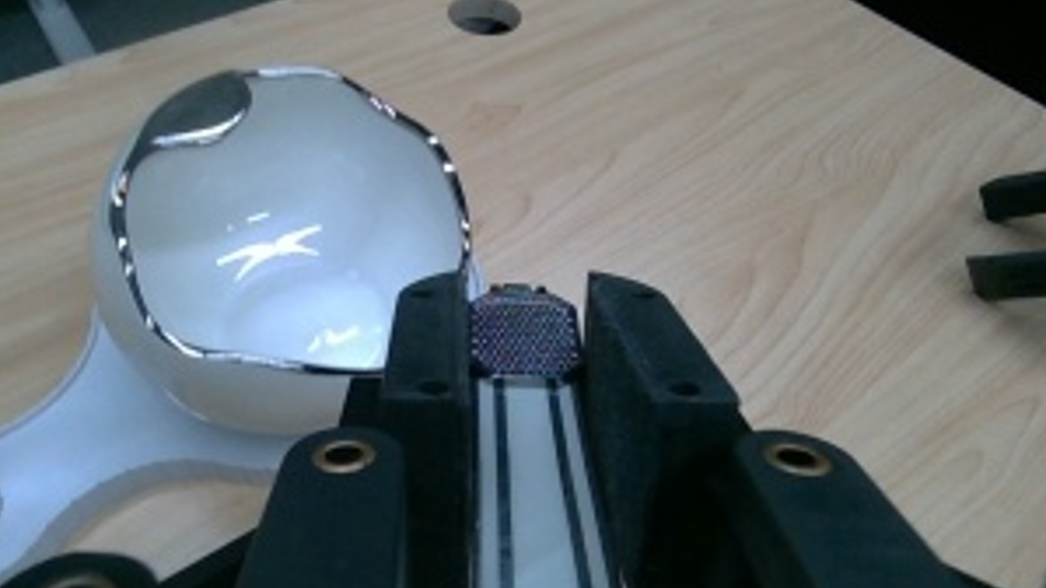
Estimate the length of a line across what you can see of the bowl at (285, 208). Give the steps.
Physical size: about 13.5 cm
Edge pixels: (151, 381), (379, 102)
Size in pixels = sqrt((379 - 151)^2 + (381 - 102)^2) = 360 px
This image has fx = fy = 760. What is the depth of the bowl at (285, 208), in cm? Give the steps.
Depth = focal length * physical size / size in pixels = 760 * 13.5 / 360 = 28.5 cm
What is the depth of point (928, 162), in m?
0.45
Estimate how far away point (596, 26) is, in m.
0.51
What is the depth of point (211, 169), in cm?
29.3
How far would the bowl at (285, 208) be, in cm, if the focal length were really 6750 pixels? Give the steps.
Depth = focal length * physical size / size in pixels = 6750 * 13.5 / 360 = 253.1 cm
